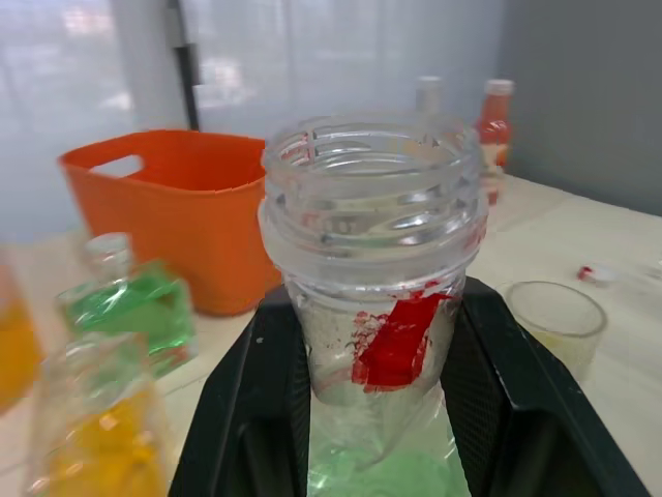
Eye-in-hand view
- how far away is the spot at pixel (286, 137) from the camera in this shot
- Around 7.8 centimeters.
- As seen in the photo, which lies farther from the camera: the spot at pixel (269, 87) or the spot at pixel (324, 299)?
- Farther: the spot at pixel (269, 87)
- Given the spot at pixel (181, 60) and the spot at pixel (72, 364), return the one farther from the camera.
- The spot at pixel (181, 60).
